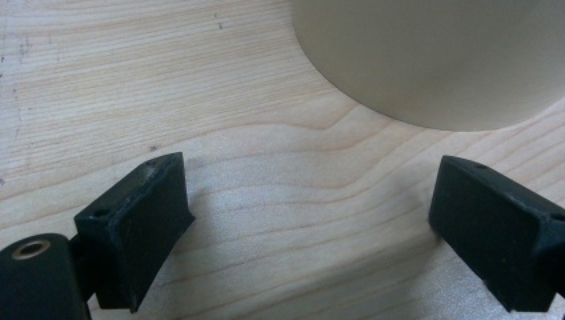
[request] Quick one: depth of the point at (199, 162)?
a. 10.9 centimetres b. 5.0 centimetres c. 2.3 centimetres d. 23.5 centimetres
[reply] a
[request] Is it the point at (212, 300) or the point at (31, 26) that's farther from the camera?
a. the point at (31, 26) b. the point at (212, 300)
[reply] a
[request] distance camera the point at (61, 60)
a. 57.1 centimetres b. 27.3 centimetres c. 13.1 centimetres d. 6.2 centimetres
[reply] c
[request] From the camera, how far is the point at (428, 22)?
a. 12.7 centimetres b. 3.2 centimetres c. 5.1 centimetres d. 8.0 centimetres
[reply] d
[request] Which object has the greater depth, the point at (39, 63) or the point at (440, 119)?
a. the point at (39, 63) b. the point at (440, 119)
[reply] a
